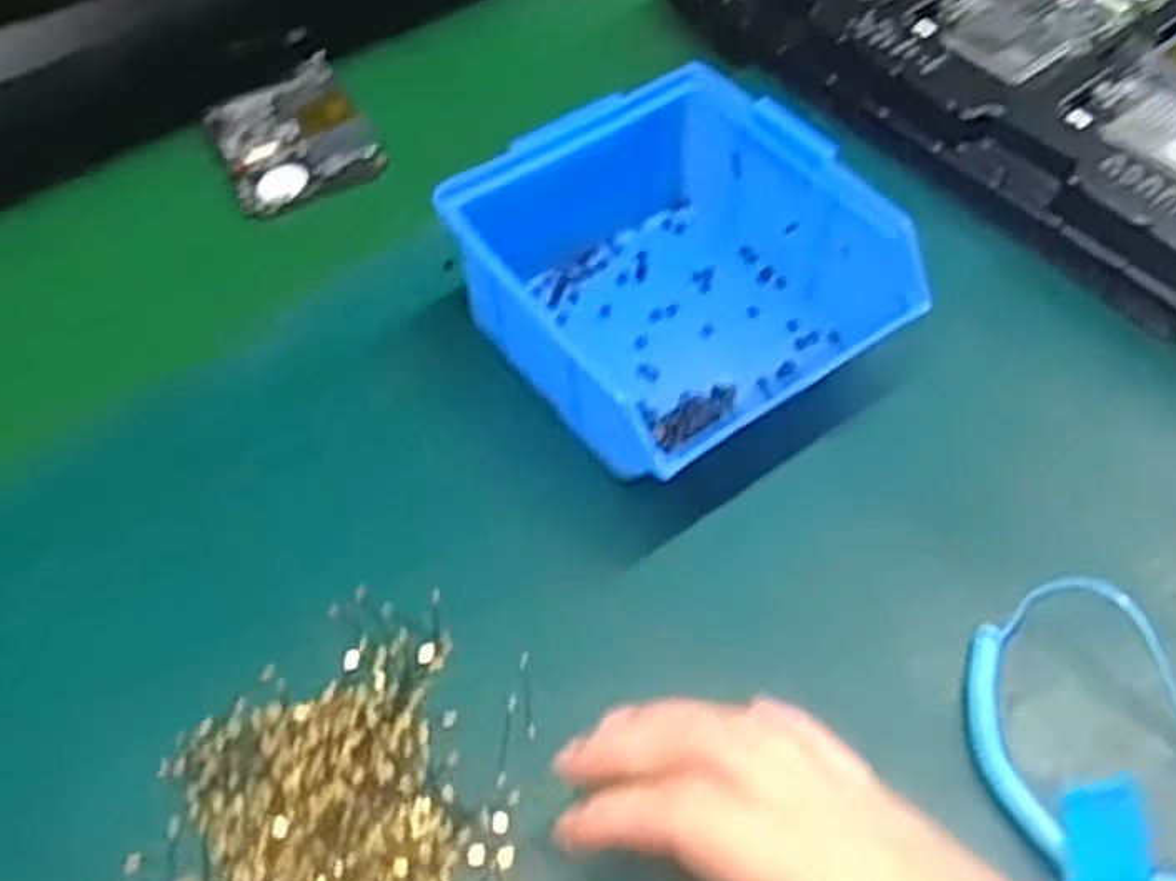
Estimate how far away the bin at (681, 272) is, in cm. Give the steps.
Edges: (507, 360), (835, 146)
True span ≈ 14.3 cm
Apparent span = √((835 − 507)² + (360 − 146)²) = 392 px
Focal length ≈ 1210 px
Depth = focal length × true span ÷ apparent span = 1210 × 14.3 ÷ 392 = 44.1 cm
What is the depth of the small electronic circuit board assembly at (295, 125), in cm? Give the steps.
Edges: (234, 195), (368, 122)
True span ≈ 7.0 cm
Apparent span = √((368 − 234)² + (195 − 122)²) = 153 px
Depth = focal length × true span ÷ apparent span = 1210 × 7.0 ÷ 153 = 55.4 cm
